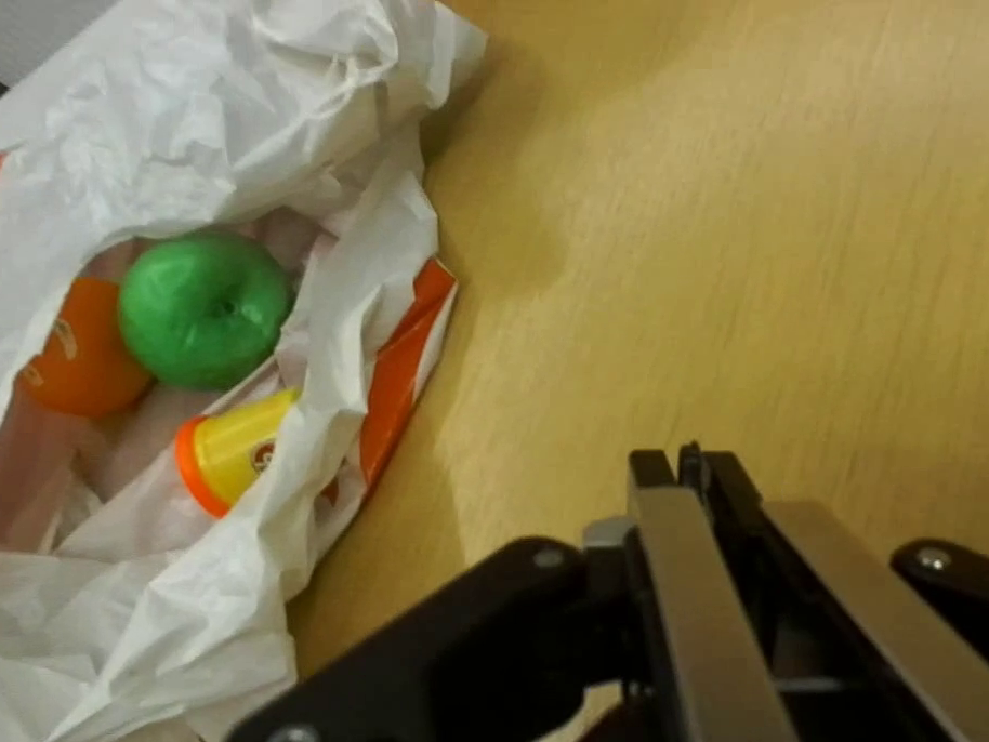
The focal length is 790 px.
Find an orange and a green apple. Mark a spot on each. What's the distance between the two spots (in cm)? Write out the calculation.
Orange: at (86, 352), depth ≈ 41.8 cm
Green apple: at (206, 314), depth ≈ 37.1 cm
Difference in the image plane ≈ 8.5 cm
Depth difference = 41.8 − 37.1 = 4.7 cm
Total distance = √(difference in the image plane² + depth difference²) = √(8.5² + 4.7²) = 9.7 cm
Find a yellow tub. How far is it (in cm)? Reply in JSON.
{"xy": [248, 444], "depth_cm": 34.9}
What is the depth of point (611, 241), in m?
0.349
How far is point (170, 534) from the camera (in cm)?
38.8
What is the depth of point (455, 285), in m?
0.372
